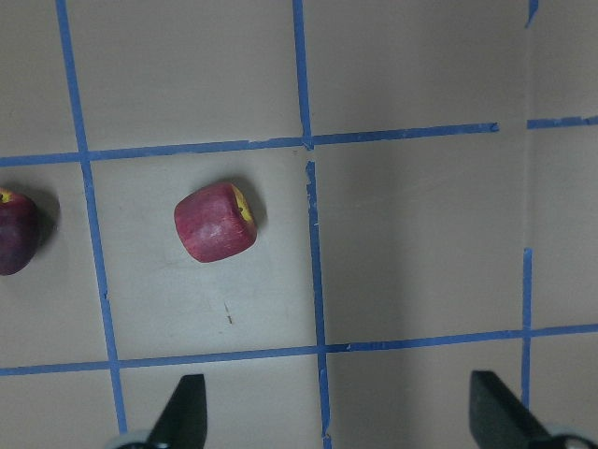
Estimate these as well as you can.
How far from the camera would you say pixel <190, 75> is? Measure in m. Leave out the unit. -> 0.450
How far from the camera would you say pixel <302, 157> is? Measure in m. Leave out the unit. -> 0.466
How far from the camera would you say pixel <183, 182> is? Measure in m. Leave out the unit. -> 0.468
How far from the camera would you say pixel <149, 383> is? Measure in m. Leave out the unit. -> 0.505
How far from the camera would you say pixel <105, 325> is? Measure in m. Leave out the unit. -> 0.493
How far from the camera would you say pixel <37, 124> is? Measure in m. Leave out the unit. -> 0.455
